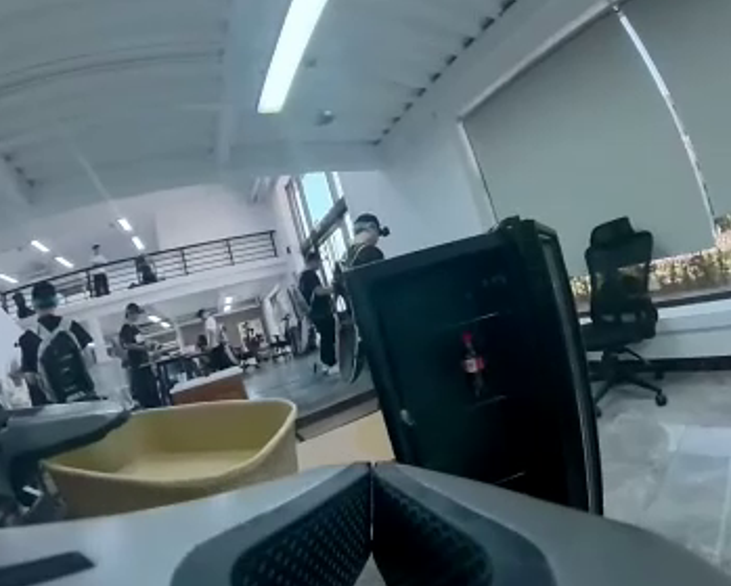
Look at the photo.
Q: Compute the depth of the surface at (493, 147) in camera coordinates.
A: 2.35 meters
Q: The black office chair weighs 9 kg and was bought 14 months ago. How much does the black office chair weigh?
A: The black office chair weighs 9 kg.
Q: Looking at this photo, what's the depth of the surface at (595, 254)?
A: 1.77 meters
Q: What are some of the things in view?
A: People, a yellow bin, a bottle, a black cabinet, an office chair, a railing and ceiling lights.
Q: farther from camera: the container at pixel (168, 453) than the surface at (612, 231)? Yes or no?
A: no
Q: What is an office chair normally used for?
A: Sitting at a desk.
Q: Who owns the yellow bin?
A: Can't tell from the photo.
